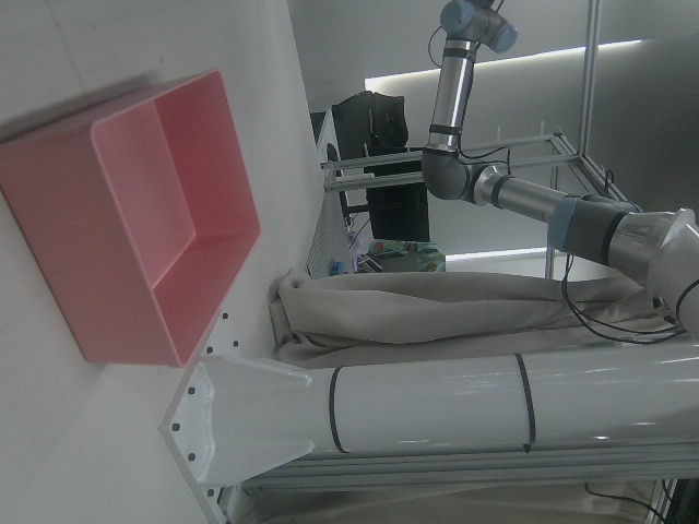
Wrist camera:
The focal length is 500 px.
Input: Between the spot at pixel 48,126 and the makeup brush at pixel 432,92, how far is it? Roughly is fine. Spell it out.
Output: Not in view
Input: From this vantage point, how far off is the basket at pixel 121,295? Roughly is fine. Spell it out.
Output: Forty-five centimetres
